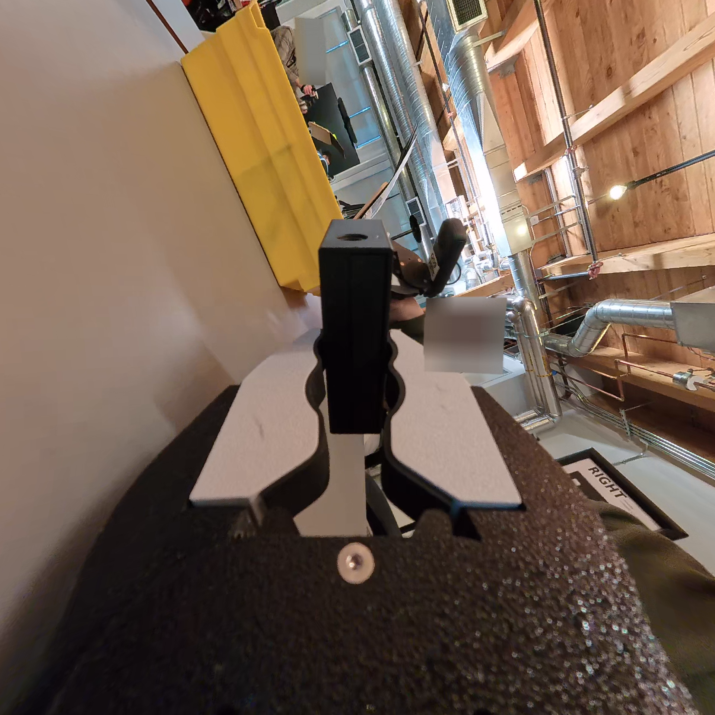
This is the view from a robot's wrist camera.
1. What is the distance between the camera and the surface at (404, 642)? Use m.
Seen from the camera, the surface at (404, 642) lies at a depth of 0.041 meters.
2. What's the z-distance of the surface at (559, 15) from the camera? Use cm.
The distance between the lens and the surface at (559, 15) is 275.7 centimeters.
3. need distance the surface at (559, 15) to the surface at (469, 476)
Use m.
Going straight from the surface at (559, 15) to the surface at (469, 476) covers 4.544 meters.
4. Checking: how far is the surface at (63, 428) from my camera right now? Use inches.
The camera sees the surface at (63, 428) at a depth of 3.3 inches.
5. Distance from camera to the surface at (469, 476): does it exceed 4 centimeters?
Yep.
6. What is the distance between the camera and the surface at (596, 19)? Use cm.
The camera is separated from the surface at (596, 19) by 247.3 centimeters.
